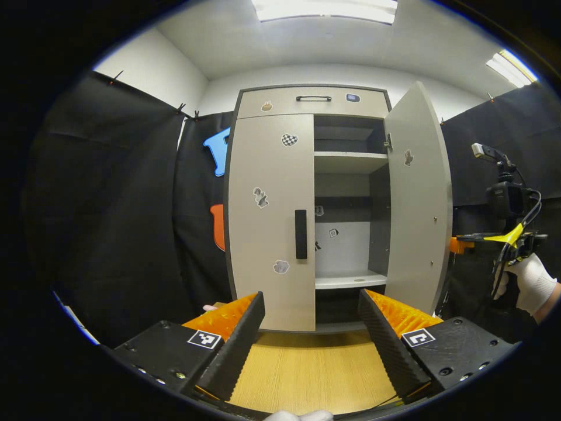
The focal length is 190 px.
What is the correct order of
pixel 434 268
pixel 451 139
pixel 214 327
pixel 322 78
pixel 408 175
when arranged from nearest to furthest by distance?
pixel 214 327
pixel 434 268
pixel 408 175
pixel 451 139
pixel 322 78

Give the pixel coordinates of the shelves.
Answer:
(349,279)

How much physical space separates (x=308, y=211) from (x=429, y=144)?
357 millimetres

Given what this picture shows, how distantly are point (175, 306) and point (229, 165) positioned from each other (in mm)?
972

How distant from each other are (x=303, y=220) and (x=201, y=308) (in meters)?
1.084

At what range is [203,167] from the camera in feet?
3.487

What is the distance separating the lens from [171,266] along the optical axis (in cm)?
90.1

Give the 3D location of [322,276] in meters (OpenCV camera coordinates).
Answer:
(0.150, 0.283, 0.654)

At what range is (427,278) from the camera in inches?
11.13

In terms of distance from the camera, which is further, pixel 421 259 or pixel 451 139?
pixel 451 139

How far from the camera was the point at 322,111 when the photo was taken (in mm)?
505

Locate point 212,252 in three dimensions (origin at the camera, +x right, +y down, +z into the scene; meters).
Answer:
(-0.414, 0.276, 1.045)

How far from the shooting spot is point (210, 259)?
3.432ft

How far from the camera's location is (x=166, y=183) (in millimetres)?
927

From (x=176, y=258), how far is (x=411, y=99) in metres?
1.295

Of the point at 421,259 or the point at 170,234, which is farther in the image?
the point at 170,234

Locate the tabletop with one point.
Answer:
[310,374]

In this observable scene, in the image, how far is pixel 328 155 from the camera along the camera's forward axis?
1.645 feet

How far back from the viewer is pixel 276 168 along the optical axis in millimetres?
509
